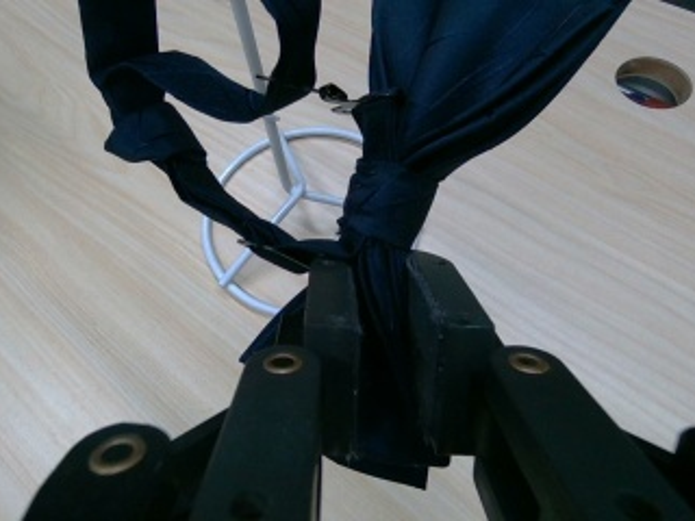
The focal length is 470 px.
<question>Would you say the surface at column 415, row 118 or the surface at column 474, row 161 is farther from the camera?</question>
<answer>the surface at column 474, row 161</answer>
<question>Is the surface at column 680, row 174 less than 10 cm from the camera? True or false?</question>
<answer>false</answer>
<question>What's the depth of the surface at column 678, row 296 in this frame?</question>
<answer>26.6 cm</answer>
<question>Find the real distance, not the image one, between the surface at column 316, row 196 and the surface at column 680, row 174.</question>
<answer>23.0 cm</answer>
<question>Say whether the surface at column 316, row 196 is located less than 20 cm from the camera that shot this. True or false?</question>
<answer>false</answer>
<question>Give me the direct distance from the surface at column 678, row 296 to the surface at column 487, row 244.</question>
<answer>10.7 cm</answer>
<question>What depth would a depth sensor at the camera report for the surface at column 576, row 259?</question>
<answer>27.9 cm</answer>
